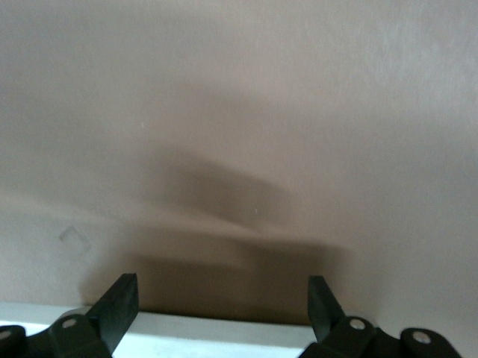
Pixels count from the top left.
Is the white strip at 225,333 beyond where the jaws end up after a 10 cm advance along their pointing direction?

nope

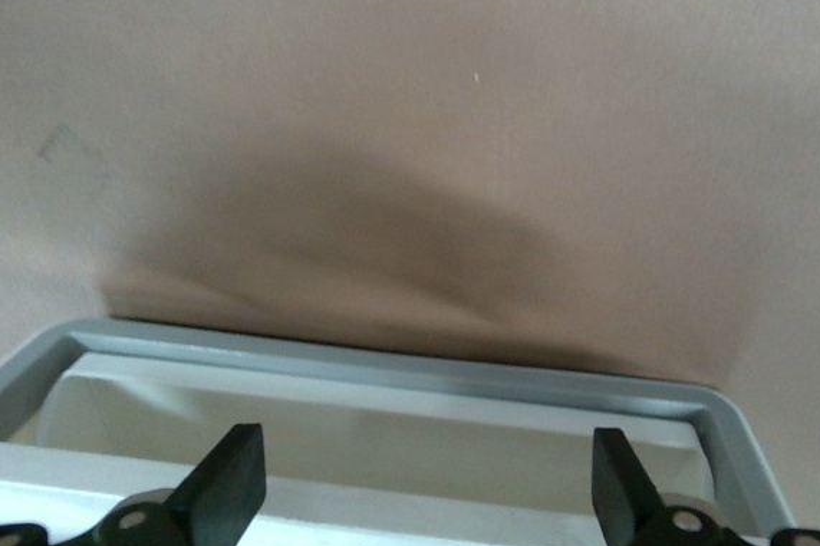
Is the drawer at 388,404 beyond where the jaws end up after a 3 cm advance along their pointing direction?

yep

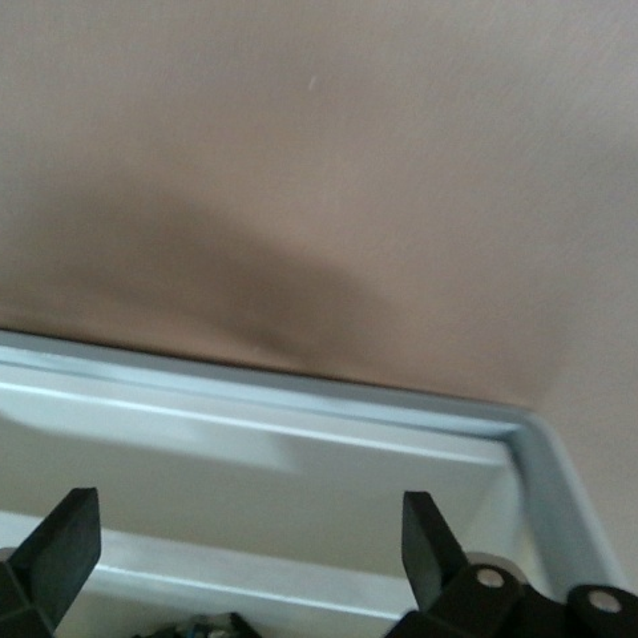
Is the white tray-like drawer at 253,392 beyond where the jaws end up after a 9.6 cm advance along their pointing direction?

nope

